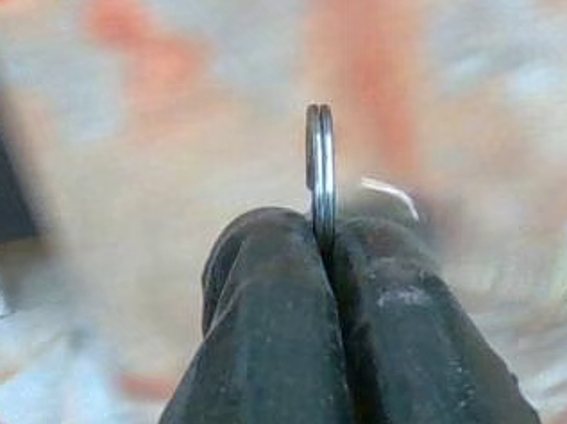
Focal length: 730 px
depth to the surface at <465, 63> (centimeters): 25
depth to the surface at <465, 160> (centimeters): 27
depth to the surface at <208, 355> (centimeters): 6
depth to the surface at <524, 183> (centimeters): 28
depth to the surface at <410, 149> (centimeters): 27
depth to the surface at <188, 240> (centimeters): 27
